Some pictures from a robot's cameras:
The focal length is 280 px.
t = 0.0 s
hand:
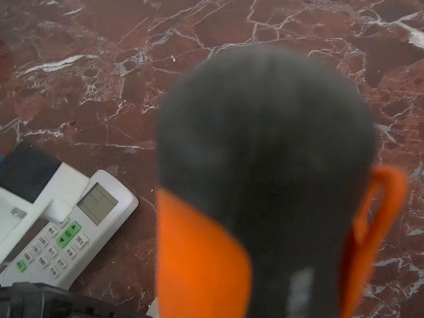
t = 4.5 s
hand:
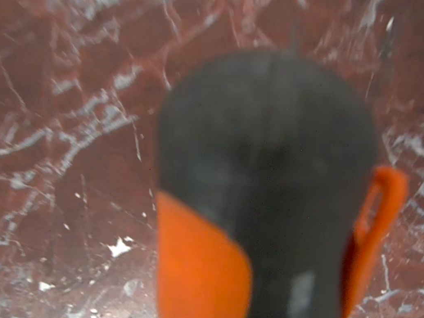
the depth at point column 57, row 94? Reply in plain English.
Point column 57, row 94 appears at a camera distance of 6.7in.

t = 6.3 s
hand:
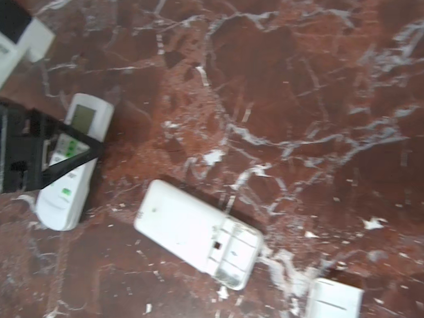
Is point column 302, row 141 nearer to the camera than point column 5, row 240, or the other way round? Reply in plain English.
Measured from the camera, the closer of point column 5, row 240 and point column 302, row 141 is point column 302, row 141.

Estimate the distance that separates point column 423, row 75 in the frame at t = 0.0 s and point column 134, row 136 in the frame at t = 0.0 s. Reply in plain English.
As the crow flies, point column 423, row 75 in the frame at t = 0.0 s to point column 134, row 136 in the frame at t = 0.0 s is 12.0in.

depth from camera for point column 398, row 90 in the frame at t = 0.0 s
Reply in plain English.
Relative to the camera, point column 398, row 90 in the frame at t = 0.0 s sits at a depth of 10.5in.

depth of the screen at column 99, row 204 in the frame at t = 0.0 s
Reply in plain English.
Along the camera's viewing axis, the screen at column 99, row 204 in the frame at t = 0.0 s is 10.6in out.

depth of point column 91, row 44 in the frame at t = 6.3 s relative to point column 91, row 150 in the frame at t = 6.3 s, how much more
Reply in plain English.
Relative to point column 91, row 150 in the frame at t = 6.3 s, point column 91, row 44 in the frame at t = 6.3 s is further back by 4.0in.

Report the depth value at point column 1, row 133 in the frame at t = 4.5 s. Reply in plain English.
From where the picture was taken, point column 1, row 133 in the frame at t = 4.5 s is about 6.8in away.

